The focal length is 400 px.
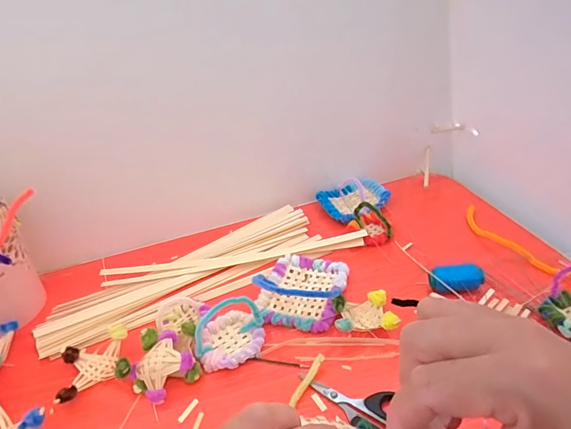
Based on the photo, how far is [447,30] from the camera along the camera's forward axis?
0.590 meters

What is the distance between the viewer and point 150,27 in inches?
24.78

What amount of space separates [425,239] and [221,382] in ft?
1.057

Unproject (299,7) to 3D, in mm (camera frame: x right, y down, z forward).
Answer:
(22, -313, 599)

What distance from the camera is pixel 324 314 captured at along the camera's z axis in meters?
0.421

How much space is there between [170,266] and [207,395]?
0.206 metres

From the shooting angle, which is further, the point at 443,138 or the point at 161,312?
the point at 443,138

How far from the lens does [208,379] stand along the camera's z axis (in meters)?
0.383

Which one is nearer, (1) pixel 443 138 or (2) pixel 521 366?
(2) pixel 521 366

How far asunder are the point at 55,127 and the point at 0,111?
0.221ft

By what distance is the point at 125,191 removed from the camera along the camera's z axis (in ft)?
2.089

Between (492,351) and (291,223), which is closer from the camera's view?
(492,351)

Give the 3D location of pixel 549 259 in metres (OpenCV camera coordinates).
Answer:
(0.308, 0.052, 0.462)

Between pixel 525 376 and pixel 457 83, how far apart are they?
55.4cm

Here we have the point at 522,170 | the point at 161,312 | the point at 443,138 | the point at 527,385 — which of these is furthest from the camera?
the point at 443,138

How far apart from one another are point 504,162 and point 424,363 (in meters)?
0.466

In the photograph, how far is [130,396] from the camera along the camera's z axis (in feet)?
1.250

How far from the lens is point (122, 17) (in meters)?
0.612

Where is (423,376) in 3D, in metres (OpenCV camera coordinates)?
(0.061, 0.071, 0.174)

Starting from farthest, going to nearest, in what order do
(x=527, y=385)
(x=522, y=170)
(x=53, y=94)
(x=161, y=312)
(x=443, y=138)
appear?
1. (x=443, y=138)
2. (x=53, y=94)
3. (x=522, y=170)
4. (x=161, y=312)
5. (x=527, y=385)

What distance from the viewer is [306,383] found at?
0.363 m

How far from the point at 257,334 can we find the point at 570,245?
1.289ft

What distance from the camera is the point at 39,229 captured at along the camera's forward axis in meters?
0.579
